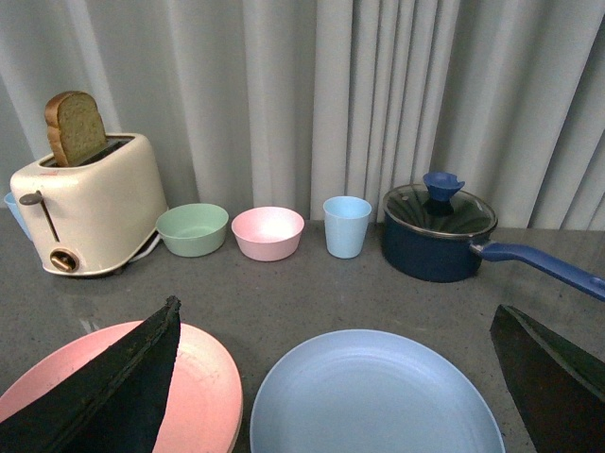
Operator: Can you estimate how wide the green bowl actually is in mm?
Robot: about 109 millimetres
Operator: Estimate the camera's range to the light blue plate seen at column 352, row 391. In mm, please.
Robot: about 393 millimetres
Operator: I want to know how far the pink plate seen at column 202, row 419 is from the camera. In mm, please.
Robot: about 361 millimetres
